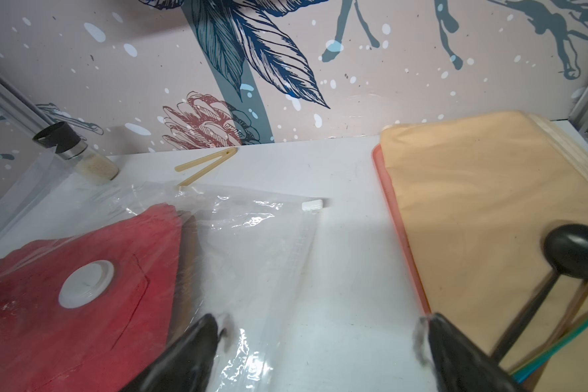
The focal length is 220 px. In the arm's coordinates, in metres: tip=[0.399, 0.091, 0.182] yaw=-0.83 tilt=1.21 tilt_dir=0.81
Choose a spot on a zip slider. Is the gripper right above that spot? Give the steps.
Zip slider: at (312, 204)
Where the gripper would land: (350, 375)
Gap right in the picture ≈ -0.043 m
Gap up in the picture ≈ 0.208 m
Picture right, in the arm's axes = (cos(yaw), sin(yaw)) = (cos(-0.83), sin(-0.83)) = (0.675, -0.738)
Picture up, in the arm's axes = (-sin(yaw), cos(yaw)) = (0.738, 0.675)
Move = gap right × picture right + gap up × picture up = -0.043 × (0.675, -0.738) + 0.208 × (0.738, 0.675) = (0.124, 0.172) m
Goal = tip + move = (0.399, 0.091) + (0.124, 0.172) = (0.523, 0.263) m
Distance to move = √(0.124² + 0.172²) = 0.212 m
Lined up (within 0.02 m)? 0.212 ≥ 0.02, so no
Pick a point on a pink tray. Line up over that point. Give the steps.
Pink tray: at (396, 222)
Where the gripper would land: (350, 375)
Gap right in the picture ≈ 0.077 m
Gap up in the picture ≈ 0.157 m
Picture right, in the arm's axes = (cos(yaw), sin(yaw)) = (cos(-0.83), sin(-0.83)) = (0.675, -0.738)
Picture up, in the arm's axes = (-sin(yaw), cos(yaw)) = (0.738, 0.675)
Move = gap right × picture right + gap up × picture up = 0.077 × (0.675, -0.738) + 0.157 × (0.738, 0.675) = (0.168, 0.049) m
Goal = tip + move = (0.399, 0.091) + (0.168, 0.049) = (0.567, 0.140) m
Distance to move = √(0.168² + 0.049²) = 0.175 m
Lined up before moving (within 0.02 m)? 0.175 ≥ 0.02, so no
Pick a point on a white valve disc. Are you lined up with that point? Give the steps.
White valve disc: at (86, 283)
Where the gripper would land: (350, 375)
Gap right in the picture ≈ -0.294 m
Gap up in the picture ≈ 0.075 m
Picture right, in the arm's axes = (cos(yaw), sin(yaw)) = (cos(-0.83), sin(-0.83)) = (0.675, -0.738)
Picture up, in the arm's axes = (-sin(yaw), cos(yaw)) = (0.738, 0.675)
Move = gap right × picture right + gap up × picture up = -0.294 × (0.675, -0.738) + 0.075 × (0.738, 0.675) = (-0.143, 0.268) m
Goal = tip + move = (0.399, 0.091) + (-0.143, 0.268) = (0.256, 0.359) m
Distance to move = √((-0.143)² + 0.268²) = 0.304 m
Lined up (within 0.02 m)? 0.304 ≥ 0.02, so no
